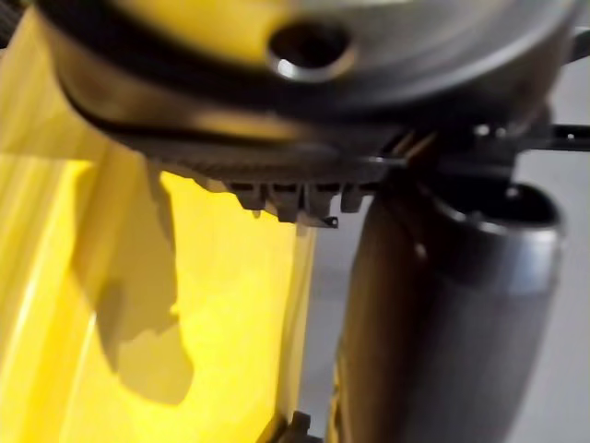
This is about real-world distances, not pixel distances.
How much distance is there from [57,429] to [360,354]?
0.273 feet

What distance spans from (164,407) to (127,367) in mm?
33

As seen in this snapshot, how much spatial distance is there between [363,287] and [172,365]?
102 millimetres

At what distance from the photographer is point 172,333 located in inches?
4.71

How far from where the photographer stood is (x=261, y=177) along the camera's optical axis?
0.210ft

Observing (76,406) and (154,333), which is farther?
(154,333)

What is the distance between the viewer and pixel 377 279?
6.2cm

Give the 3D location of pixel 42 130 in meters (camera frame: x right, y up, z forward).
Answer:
(-0.068, 0.027, 0.070)

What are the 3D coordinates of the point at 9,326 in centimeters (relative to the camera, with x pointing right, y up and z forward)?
(-6.8, -2.0, 6.1)

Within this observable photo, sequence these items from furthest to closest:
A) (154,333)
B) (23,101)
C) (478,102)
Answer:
(154,333)
(23,101)
(478,102)

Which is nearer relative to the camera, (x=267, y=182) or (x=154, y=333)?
(x=267, y=182)

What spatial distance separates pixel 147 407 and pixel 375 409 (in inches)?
3.71

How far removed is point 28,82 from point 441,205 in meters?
0.10

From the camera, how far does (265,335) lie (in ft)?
0.76

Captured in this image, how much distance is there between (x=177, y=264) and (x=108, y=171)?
49mm

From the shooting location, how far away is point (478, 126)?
0.162 ft

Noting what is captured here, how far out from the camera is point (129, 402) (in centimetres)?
9.8

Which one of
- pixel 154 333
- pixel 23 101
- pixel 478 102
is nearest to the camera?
pixel 478 102

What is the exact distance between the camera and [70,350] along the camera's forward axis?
76mm

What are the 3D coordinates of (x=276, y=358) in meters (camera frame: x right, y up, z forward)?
(-0.030, -0.117, 0.263)

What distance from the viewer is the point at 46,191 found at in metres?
0.07

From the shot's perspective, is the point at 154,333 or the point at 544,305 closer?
the point at 544,305

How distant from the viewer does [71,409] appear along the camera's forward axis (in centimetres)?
7.6
